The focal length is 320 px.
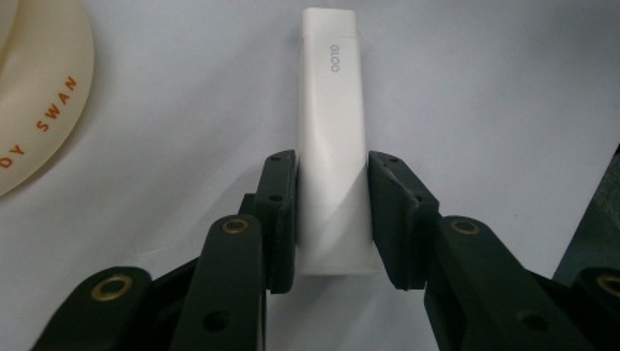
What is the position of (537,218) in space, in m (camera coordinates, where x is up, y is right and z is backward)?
(-0.017, 0.088, -0.120)

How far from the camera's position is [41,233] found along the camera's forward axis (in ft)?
0.317

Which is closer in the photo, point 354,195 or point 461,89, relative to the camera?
point 354,195

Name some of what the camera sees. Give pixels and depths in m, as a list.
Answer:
- flat white stick (332,139): 0.092 m

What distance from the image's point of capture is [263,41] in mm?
124

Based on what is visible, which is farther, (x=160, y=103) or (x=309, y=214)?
(x=160, y=103)

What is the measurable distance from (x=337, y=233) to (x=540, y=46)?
5.31 inches

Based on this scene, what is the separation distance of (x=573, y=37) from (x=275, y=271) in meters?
0.174

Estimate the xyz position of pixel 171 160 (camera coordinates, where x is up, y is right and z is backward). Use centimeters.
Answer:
(0.5, -4.7, -10.7)

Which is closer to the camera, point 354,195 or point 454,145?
point 354,195

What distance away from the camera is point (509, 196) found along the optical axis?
0.398ft

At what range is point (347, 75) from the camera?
3.77 inches

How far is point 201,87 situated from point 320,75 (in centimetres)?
4.8

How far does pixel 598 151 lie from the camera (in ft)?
0.435

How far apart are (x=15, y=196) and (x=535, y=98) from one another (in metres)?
0.197

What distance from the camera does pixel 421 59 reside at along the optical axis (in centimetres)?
13.2

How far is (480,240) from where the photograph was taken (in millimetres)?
66

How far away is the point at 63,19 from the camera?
0.293 ft
